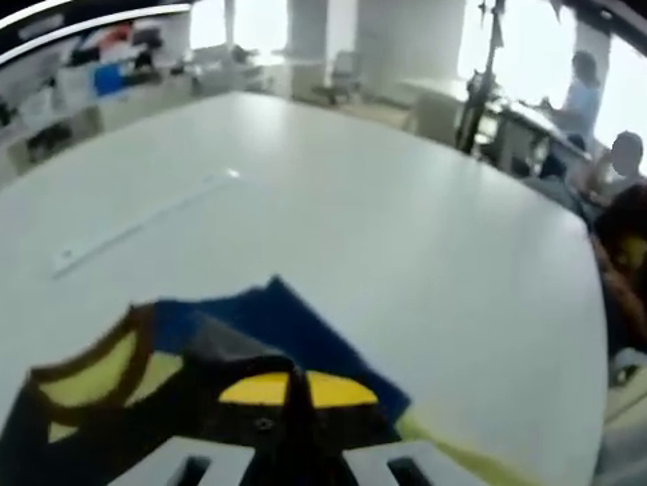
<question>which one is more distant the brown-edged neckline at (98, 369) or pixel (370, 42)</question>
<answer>Pixel (370, 42).</answer>
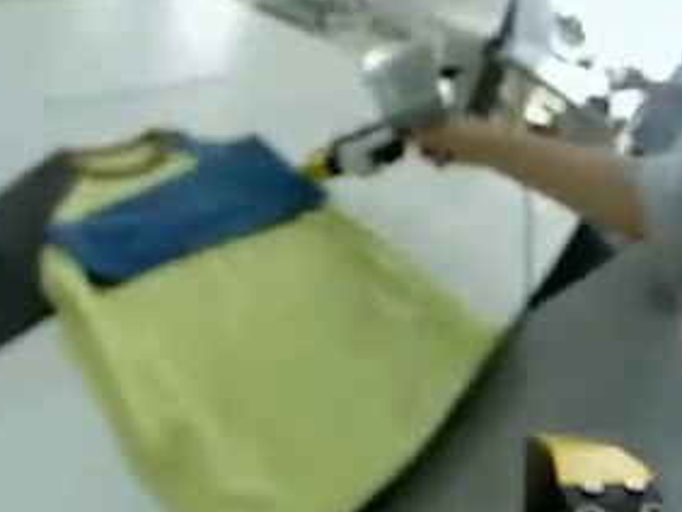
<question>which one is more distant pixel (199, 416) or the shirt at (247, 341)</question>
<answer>The shirt at (247, 341).</answer>
